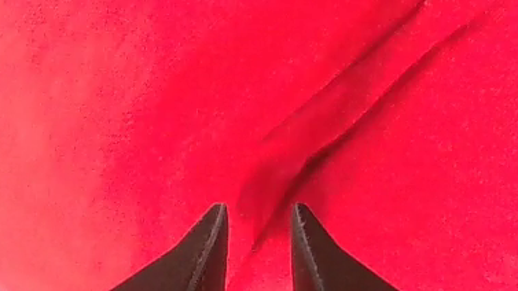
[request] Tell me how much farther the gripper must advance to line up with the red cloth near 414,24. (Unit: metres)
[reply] Around 0.019 metres forward.
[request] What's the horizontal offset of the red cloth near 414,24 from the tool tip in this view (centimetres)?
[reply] Approximately 3.6 centimetres right.
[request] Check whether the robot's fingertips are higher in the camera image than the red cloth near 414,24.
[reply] No.
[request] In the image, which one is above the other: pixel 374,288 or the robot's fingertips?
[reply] The robot's fingertips appear above pixel 374,288 in the image.
